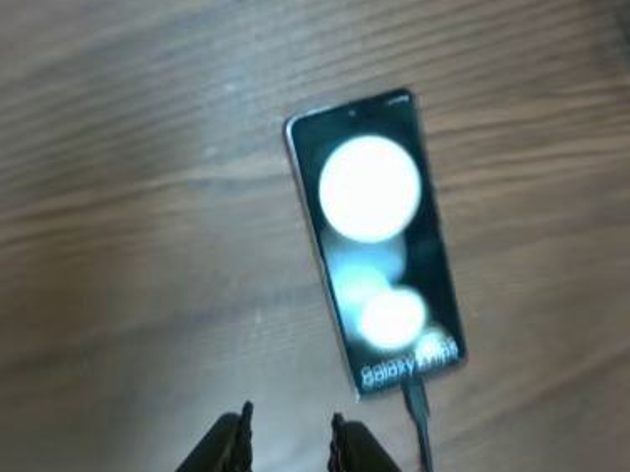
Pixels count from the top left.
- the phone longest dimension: 6 inches.
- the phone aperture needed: 3 inches.
